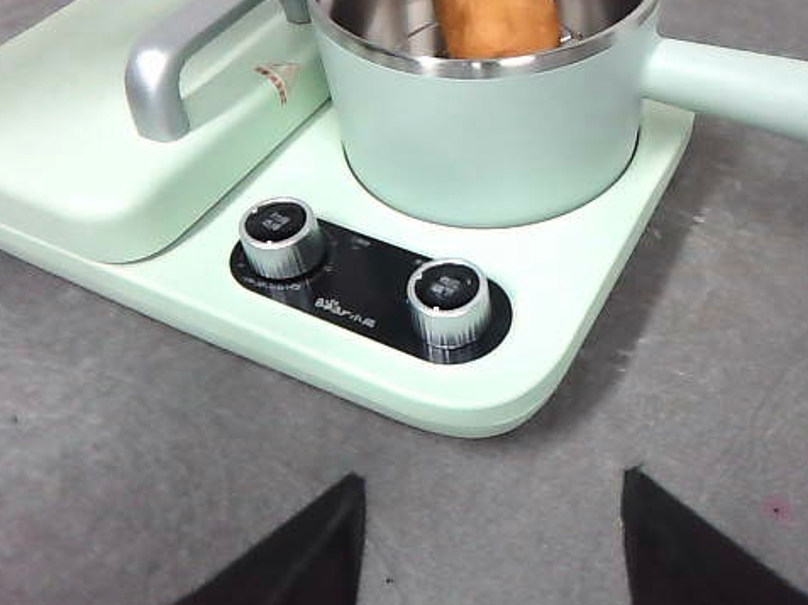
[request] Test item: indicate whether the lid @ 44,156 is located left or right of the gripper.
[reply] left
[request] What is the orange-brown potato's position relative to the fingertips, in the tool frame, in m?
[reply] right: 0.003, then up: 0.075, then forward: 0.249
[request] Looking at the wrist camera feed, what's the up/down separation between the lid @ 44,156 and the gripper's pointing line, in m?
[reply] up: 0.013
[request] Forward distance along the tool axis, fingertips to the lid @ 44,156, in m? Leave out the unit.
[reply] 0.246
